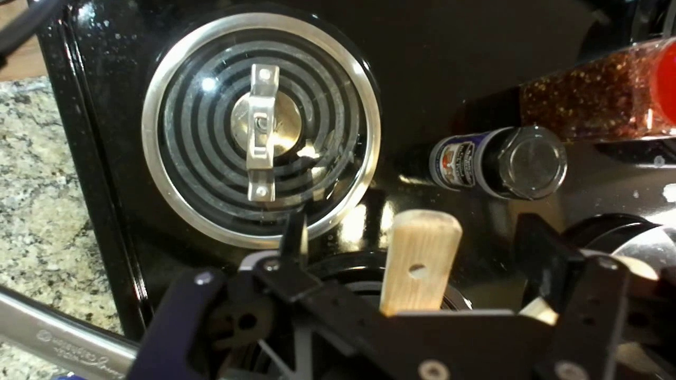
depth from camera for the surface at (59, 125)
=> 34 cm or so.
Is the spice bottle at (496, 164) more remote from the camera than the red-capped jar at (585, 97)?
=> no
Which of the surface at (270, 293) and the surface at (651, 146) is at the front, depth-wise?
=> The surface at (270, 293) is in front.
